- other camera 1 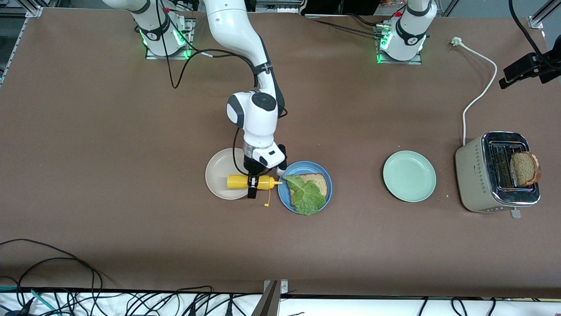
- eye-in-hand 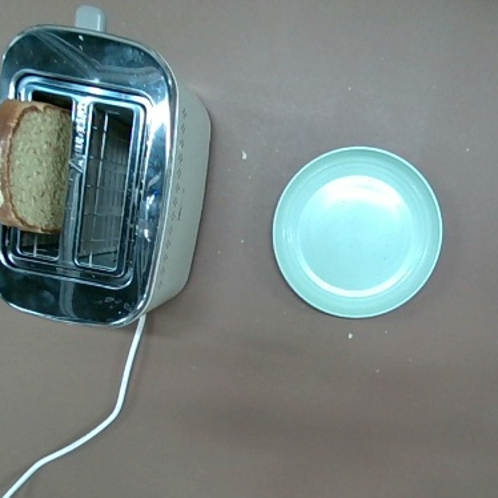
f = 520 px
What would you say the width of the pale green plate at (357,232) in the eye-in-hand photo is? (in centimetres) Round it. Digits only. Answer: 20
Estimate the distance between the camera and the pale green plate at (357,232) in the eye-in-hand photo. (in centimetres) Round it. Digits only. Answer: 62
